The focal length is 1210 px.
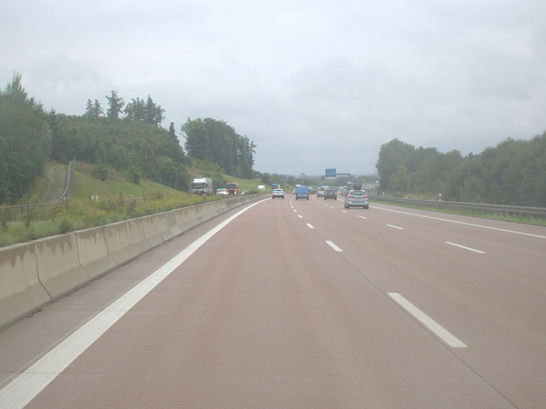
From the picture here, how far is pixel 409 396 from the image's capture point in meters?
9.06

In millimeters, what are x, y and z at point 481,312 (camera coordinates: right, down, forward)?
(2619, 1350, 15283)

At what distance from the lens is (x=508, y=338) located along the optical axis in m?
12.6

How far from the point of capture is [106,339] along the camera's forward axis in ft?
39.6

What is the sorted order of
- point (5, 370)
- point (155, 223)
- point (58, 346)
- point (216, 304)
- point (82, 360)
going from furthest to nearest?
point (155, 223)
point (216, 304)
point (58, 346)
point (82, 360)
point (5, 370)

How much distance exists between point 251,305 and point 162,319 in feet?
6.73

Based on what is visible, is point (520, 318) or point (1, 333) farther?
point (520, 318)

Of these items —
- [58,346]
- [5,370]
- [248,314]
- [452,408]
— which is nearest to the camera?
[452,408]

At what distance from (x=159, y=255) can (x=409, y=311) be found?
39.8ft

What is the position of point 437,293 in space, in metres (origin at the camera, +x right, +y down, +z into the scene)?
(2.42, 1.30, 17.88)

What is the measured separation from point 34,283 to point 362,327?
13.4ft

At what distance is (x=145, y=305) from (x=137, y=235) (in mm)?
10204

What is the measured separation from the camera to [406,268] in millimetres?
23414

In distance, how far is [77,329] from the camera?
1283 centimetres

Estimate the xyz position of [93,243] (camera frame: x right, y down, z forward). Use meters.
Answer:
(-2.90, 0.63, 19.69)

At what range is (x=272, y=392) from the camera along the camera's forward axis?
359 inches

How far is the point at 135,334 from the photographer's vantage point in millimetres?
12615

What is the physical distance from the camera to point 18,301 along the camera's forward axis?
535 inches

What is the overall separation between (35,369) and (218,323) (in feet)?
12.5

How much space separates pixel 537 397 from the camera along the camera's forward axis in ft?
29.7

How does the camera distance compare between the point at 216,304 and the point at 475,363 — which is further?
the point at 216,304

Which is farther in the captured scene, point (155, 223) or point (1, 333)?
point (155, 223)

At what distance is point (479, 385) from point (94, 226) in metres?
11.9
